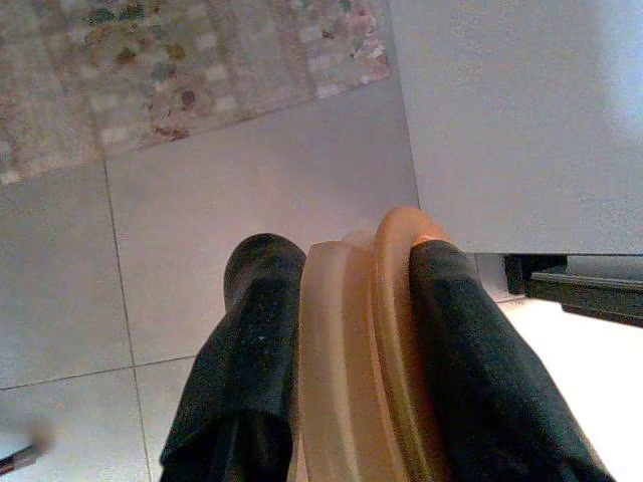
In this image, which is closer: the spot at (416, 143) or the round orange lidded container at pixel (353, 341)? It's the round orange lidded container at pixel (353, 341).
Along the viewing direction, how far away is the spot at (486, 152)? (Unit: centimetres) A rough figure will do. Looks like 45 cm.
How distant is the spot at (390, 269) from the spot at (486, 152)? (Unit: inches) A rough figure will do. My estimate is 16 in.
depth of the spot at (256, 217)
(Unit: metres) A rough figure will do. Close to 0.64 m.
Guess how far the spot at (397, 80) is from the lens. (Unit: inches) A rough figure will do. Its depth is about 26 in.
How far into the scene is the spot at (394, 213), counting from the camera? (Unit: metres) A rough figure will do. 0.10 m from the camera.
